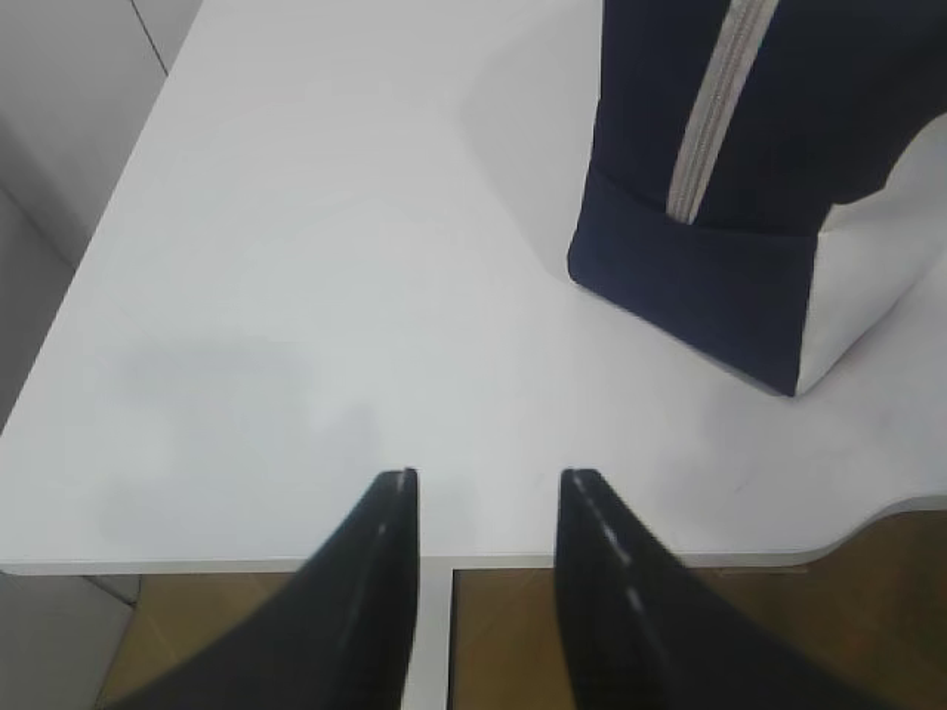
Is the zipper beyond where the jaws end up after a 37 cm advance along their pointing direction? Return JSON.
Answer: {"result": false}
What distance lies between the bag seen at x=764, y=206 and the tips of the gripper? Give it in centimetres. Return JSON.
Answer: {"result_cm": 19}
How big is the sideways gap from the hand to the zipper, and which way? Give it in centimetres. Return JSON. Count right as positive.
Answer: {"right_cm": 7}
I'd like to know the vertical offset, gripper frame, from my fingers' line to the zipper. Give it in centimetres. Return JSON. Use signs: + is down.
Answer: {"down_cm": -5}
